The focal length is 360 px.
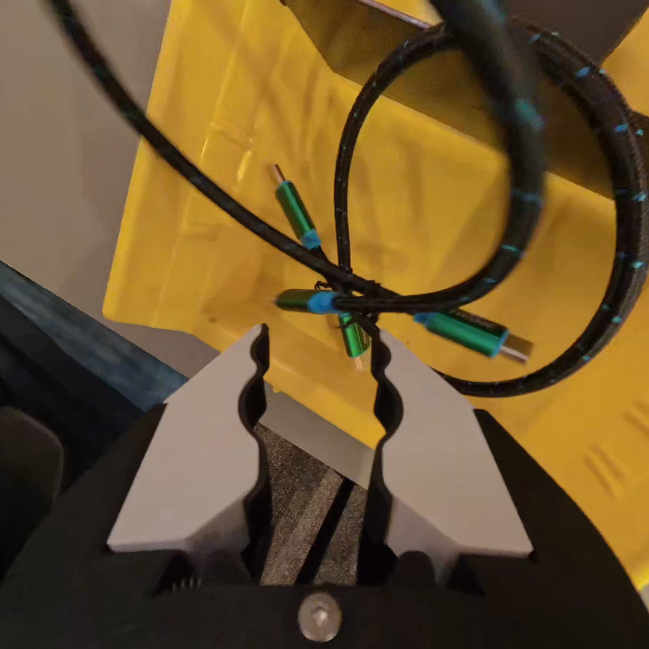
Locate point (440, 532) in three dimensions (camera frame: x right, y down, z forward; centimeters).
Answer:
(2.0, 3.7, 6.1)

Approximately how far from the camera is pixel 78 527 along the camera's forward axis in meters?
0.060

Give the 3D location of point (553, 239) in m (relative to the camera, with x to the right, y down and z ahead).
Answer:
(0.113, -0.041, 0.188)

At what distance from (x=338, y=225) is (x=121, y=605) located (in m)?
0.150

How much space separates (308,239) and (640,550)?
16.3cm

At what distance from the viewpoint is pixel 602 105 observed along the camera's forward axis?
79 mm

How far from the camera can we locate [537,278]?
7.56 inches

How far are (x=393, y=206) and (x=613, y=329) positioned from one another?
139 millimetres

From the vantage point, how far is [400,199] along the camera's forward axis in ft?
0.682

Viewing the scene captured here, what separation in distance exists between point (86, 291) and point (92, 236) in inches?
1.69

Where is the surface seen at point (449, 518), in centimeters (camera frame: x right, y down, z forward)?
(2.3, 3.6, 6.3)

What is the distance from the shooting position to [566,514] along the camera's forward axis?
6.5 cm

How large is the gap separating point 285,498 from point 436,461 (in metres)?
1.147

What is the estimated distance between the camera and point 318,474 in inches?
40.98

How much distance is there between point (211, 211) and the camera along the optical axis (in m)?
0.174

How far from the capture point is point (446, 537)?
60 mm

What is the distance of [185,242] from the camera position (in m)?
0.169

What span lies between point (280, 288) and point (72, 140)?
0.186 m
